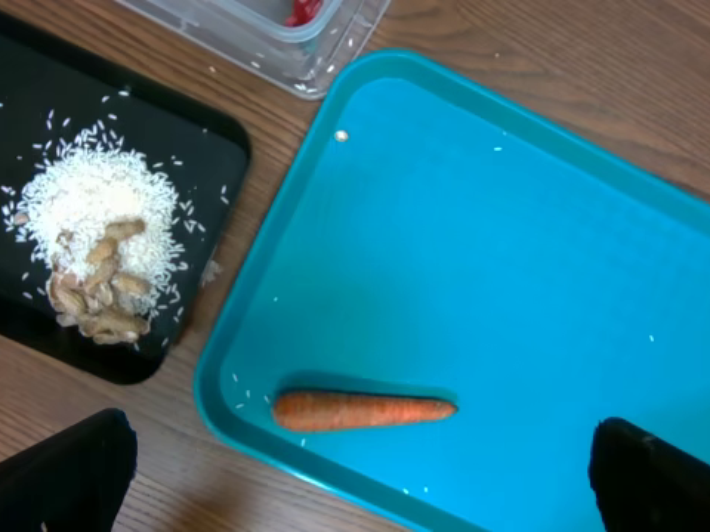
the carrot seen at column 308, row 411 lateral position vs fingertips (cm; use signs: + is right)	-3.7
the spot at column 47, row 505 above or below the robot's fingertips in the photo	below
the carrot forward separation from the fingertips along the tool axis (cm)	17.9
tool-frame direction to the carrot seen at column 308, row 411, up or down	down
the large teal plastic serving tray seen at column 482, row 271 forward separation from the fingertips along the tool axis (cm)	24.4
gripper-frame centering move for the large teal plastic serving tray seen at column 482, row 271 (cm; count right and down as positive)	8.7, 8.5
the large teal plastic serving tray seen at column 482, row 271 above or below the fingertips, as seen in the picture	above
